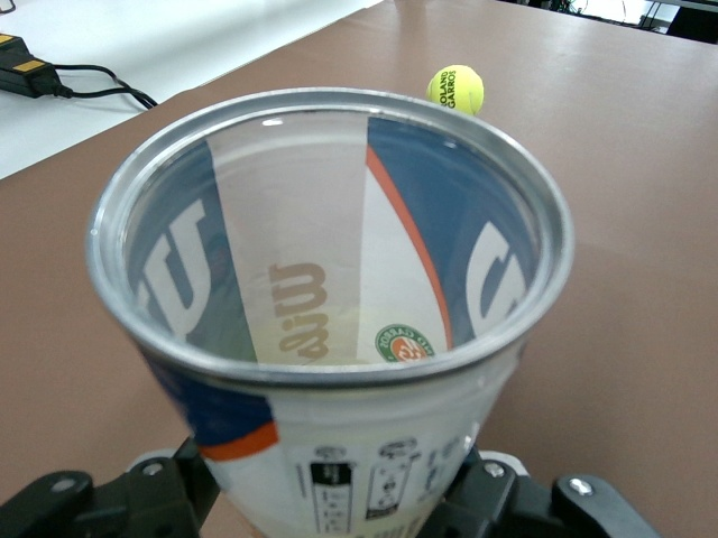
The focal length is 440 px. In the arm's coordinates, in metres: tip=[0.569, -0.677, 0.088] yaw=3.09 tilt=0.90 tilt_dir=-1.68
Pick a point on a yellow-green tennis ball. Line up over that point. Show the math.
Yellow-green tennis ball: at (454, 89)
Spot straight below the gripper: (333, 516)
Offset right in the picture ~ 0.122 m
Offset up in the picture ~ 0.428 m
Picture right, in the arm's axes = (cos(yaw), sin(yaw)) = (cos(3.09), sin(3.09)) = (-0.999, 0.052)
Picture up, in the arm's axes = (-sin(yaw), cos(yaw)) = (-0.052, -0.999)
Move = offset right * picture right + offset up * picture up = 0.122 * (-0.999, 0.052) + 0.428 * (-0.052, -0.999) = (-0.144, -0.421) m
Target = tip + move = (0.569, -0.677) + (-0.144, -0.421) = (0.425, -1.098) m
Length of the move = sqrt((-0.144)**2 + (-0.421)**2) = 0.445 m
Lined up before the move (within 0.02 m)? 0.445 >= 0.02, so no
